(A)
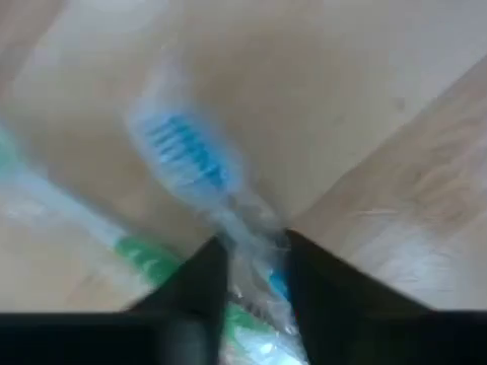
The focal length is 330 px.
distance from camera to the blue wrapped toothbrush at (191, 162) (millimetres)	93
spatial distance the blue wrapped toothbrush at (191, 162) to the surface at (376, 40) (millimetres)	59
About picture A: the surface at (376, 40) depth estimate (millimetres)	87
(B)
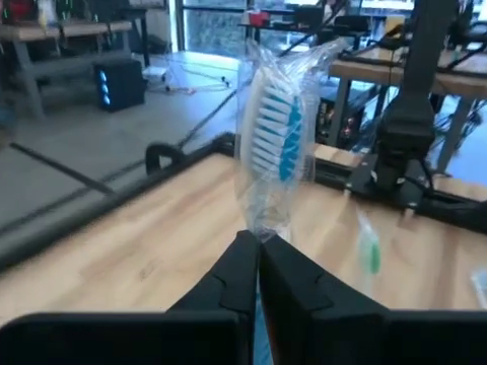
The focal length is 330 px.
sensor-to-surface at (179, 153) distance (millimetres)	670
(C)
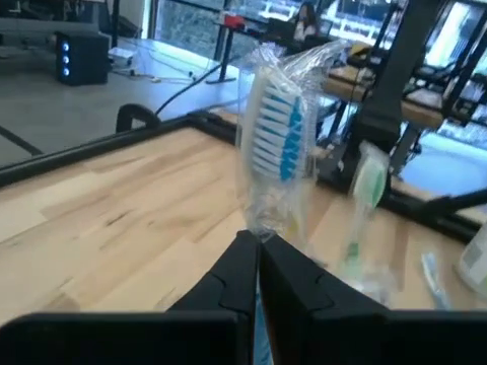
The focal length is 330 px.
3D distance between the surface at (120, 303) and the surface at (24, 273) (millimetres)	101
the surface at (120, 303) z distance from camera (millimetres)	306
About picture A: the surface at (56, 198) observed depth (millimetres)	93
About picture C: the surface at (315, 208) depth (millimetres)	558
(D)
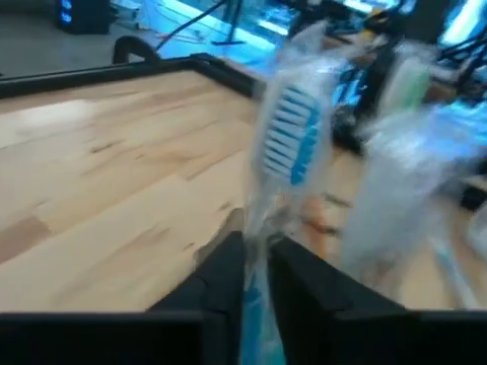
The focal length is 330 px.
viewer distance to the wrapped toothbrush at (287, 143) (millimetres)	113
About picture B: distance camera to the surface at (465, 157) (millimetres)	2727
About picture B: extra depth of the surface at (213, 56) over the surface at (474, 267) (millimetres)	4951
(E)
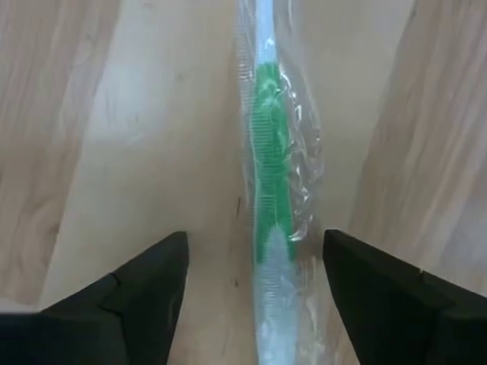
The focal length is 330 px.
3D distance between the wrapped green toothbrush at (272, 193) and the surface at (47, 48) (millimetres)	73
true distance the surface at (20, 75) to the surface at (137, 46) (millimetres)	32
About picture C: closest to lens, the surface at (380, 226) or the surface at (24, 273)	surface at (24, 273)
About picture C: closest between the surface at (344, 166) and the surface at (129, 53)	surface at (344, 166)
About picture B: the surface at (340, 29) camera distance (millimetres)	4073
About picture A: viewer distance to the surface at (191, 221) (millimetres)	101
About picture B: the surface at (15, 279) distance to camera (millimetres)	405
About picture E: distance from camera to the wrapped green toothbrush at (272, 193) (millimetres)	98
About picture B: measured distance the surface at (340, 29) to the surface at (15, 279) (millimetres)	4428
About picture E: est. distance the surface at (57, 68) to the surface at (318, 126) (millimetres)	74
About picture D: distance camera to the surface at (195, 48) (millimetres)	4084
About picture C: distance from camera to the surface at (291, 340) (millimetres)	70
